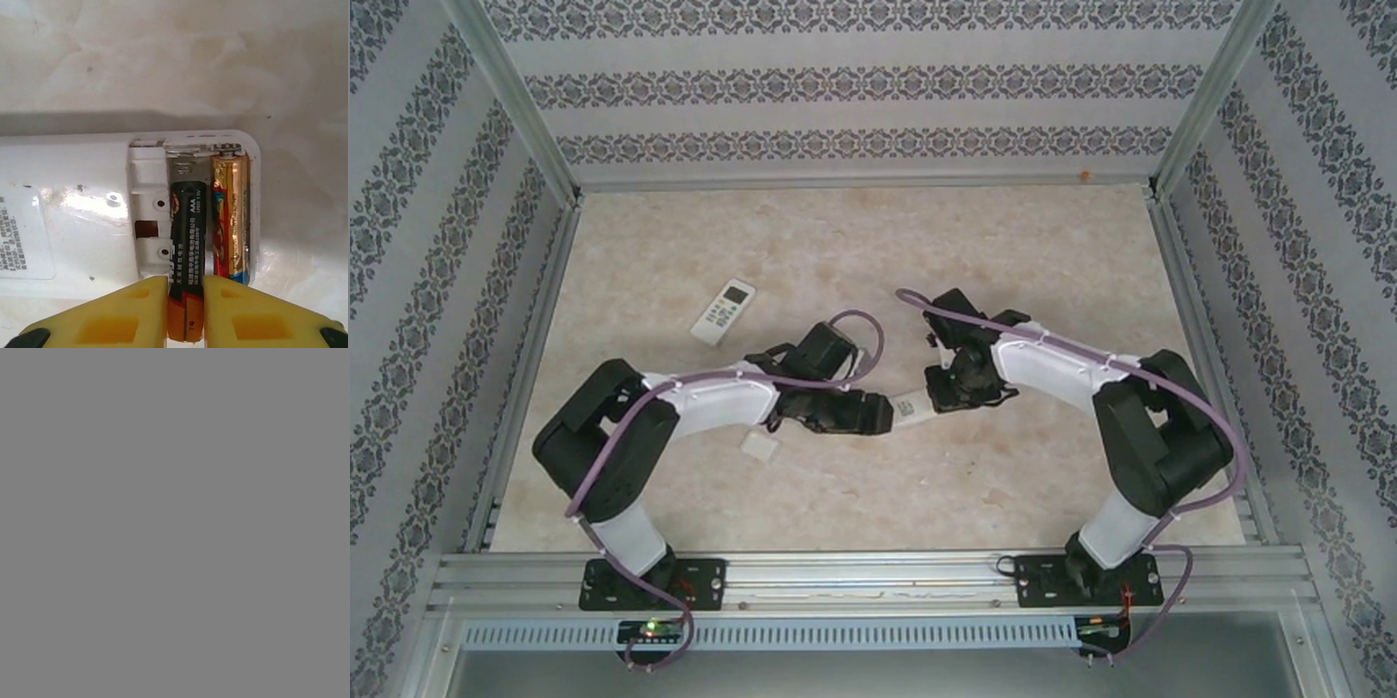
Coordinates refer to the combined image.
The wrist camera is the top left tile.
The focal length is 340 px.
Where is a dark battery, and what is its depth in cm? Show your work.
Location: (185, 239)
Edge pixels: (184, 341), (189, 181)
Apparent span = sqrt((189 - 184)^2 + (341 - 181)^2) = 160 px
Actual span ≈ 4.4 cm
Depth = focal length * actual span / apparent span = 340 * 4.4 / 160 = 9.4 cm
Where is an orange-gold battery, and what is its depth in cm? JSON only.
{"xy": [228, 222], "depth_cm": 9.4}
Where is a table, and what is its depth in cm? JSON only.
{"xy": [167, 41], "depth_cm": 9.8}
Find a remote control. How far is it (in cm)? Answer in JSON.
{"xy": [38, 213], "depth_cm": 9.9}
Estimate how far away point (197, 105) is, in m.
0.102
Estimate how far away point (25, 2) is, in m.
0.100
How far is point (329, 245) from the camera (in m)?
0.109
